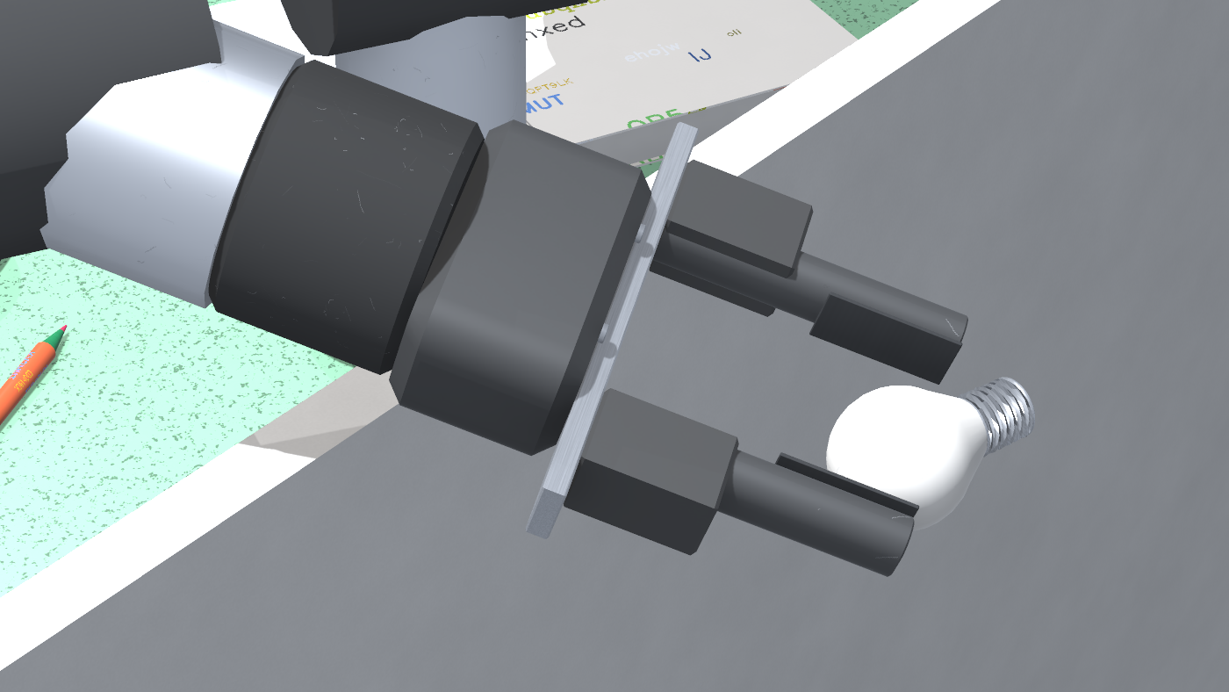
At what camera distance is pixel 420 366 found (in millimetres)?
707

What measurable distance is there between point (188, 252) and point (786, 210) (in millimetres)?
155

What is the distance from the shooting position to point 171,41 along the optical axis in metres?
0.703

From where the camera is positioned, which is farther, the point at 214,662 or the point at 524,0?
the point at 524,0

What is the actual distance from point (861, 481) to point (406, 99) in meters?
0.146

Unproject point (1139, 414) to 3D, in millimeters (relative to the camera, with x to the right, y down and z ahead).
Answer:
(213, 28, 1193)

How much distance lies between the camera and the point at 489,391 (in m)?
0.706

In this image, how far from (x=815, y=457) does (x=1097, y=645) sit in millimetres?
324

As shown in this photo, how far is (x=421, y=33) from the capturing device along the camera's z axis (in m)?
0.994

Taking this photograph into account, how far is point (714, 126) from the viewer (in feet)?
3.875

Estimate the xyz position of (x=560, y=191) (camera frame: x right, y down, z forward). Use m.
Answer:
(-0.013, -0.038, 0.729)

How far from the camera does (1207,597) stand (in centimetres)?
134.7

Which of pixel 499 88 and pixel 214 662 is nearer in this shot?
pixel 214 662

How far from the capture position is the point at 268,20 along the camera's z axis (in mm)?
1221

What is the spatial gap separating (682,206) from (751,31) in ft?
1.586

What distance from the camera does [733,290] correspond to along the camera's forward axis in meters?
0.757

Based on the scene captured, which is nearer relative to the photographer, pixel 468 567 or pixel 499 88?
pixel 468 567
